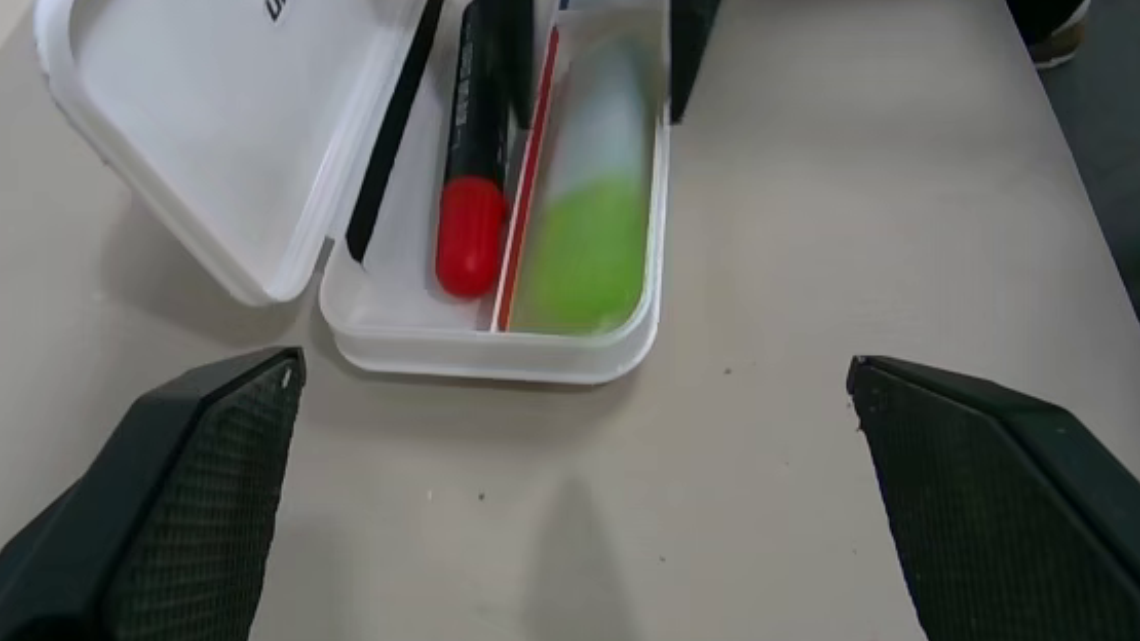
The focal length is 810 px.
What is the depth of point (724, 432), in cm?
18.5
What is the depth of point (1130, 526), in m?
0.061
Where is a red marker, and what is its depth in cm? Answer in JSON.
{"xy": [473, 204], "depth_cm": 22.1}
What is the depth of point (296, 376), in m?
0.101
